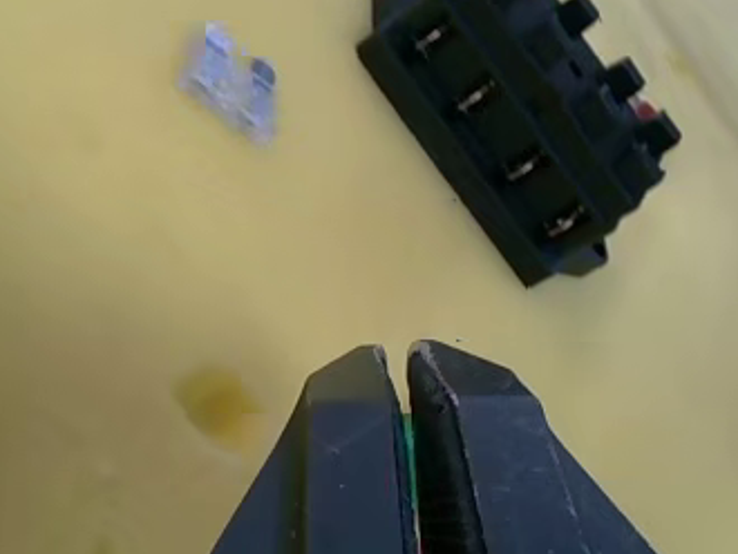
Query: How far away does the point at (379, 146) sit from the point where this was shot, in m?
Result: 0.178 m
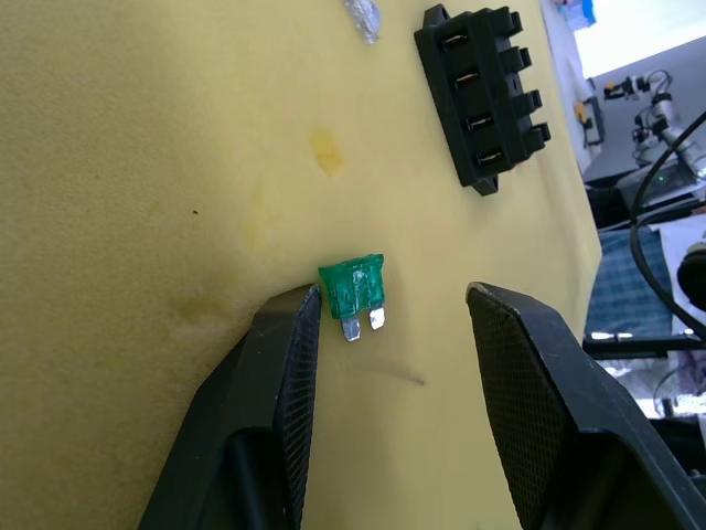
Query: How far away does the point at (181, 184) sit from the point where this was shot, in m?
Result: 0.077 m
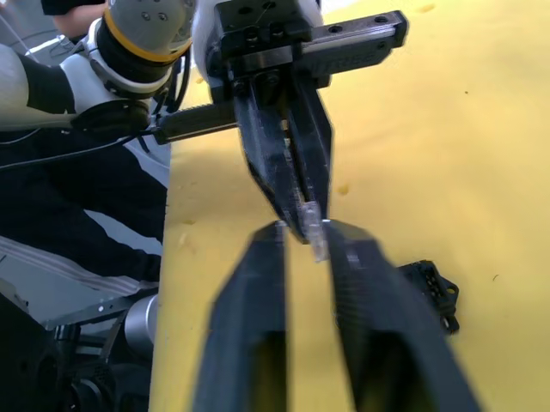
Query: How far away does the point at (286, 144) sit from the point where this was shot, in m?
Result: 0.123 m
